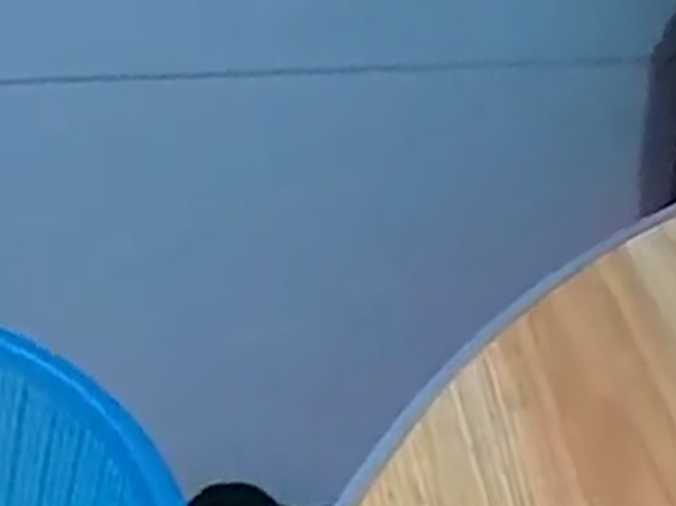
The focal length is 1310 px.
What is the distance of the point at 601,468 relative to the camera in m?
0.441

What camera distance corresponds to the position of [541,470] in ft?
1.430

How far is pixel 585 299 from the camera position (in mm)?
518

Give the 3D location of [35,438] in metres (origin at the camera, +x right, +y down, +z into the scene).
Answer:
(-0.154, 0.094, 0.673)

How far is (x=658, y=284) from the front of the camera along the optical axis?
535 millimetres

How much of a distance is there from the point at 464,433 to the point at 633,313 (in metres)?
0.109

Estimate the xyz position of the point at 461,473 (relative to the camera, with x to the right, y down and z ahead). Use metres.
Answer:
(0.040, 0.071, 0.427)

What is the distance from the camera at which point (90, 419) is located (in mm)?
652

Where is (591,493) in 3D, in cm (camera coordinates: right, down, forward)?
(8.4, 7.9, 43.3)

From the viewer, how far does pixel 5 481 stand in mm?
690

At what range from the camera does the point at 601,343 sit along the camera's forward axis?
49.5 cm

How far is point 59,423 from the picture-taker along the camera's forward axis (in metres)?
0.666

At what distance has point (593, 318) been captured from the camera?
0.507 m

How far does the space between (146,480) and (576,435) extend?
0.269 metres
